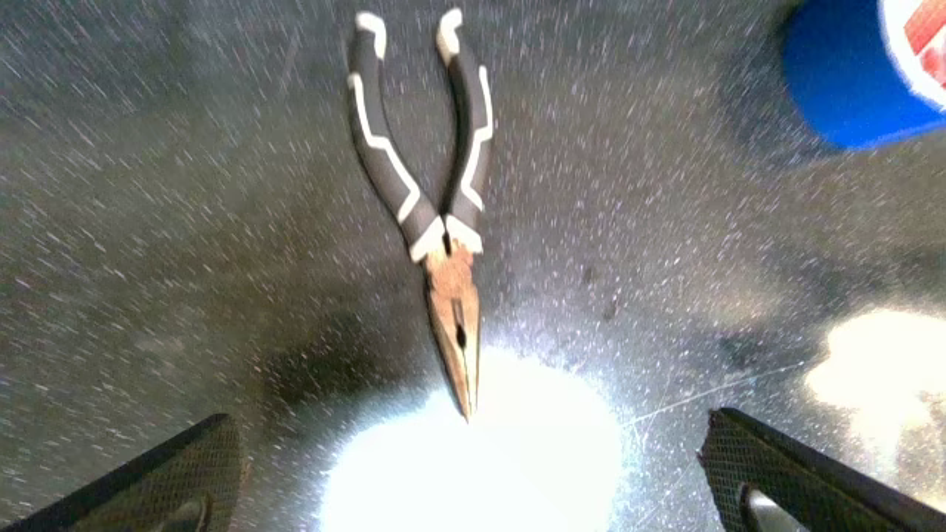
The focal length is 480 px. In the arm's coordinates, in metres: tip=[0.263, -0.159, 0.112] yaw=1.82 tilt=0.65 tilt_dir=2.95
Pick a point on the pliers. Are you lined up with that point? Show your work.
Pliers: at (445, 241)
Going straight down, the gripper lands at: (401, 381)
Offset right in the picture ≈ 0.015 m
Offset up in the picture ≈ 0.058 m
Picture right, in the arm's axes = (cos(yaw), sin(yaw)) = (cos(1.82), sin(1.82)) = (-0.247, 0.969)
Picture up, in the arm's axes = (-sin(yaw), cos(yaw)) = (-0.969, -0.247)
Move = offset right × picture right + offset up × picture up = 0.015 × (-0.247, 0.969) + 0.058 × (-0.969, -0.247) = (-0.060, 0.000) m
Goal = tip + move = (0.263, -0.159) + (-0.060, 0.000) = (0.203, -0.159) m
Length of the move = √((-0.060)² + 0.000²) = 0.060 m
Lined up (within 0.02 m)? 0.060 ≥ 0.02, so no
